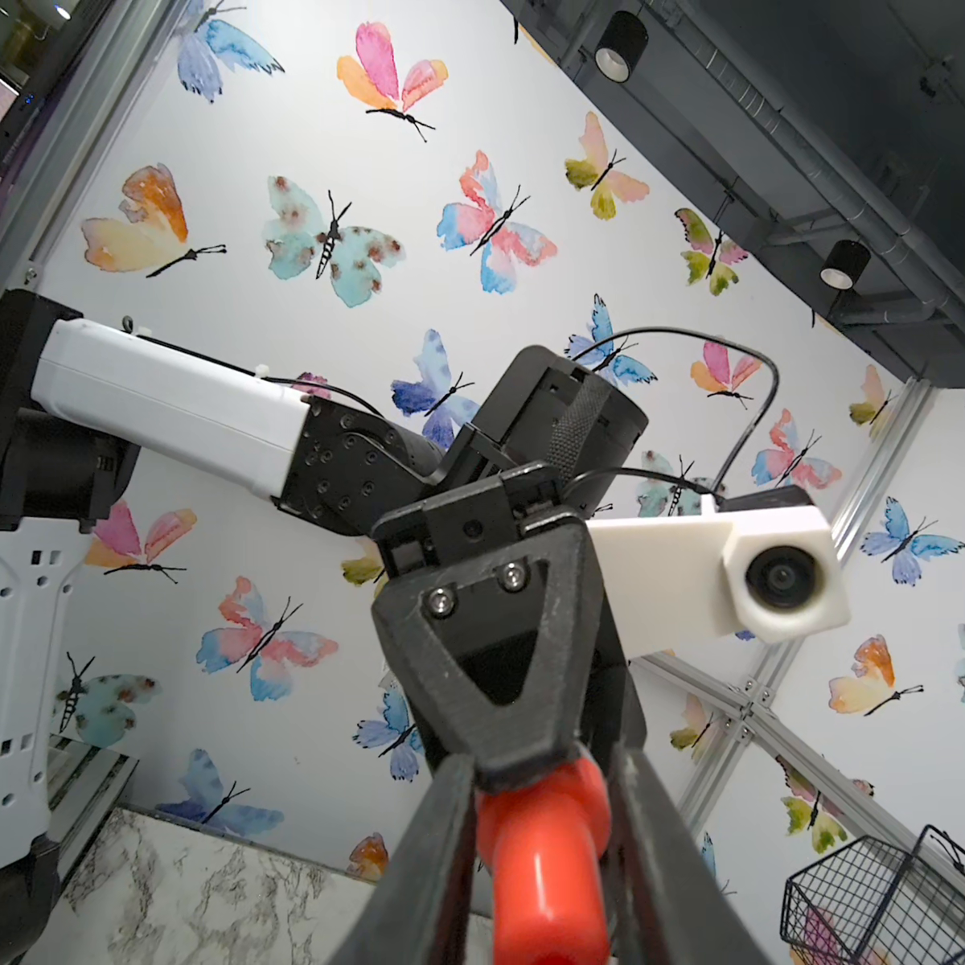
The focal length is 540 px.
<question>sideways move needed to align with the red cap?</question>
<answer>right by 0.2 centimetres</answer>
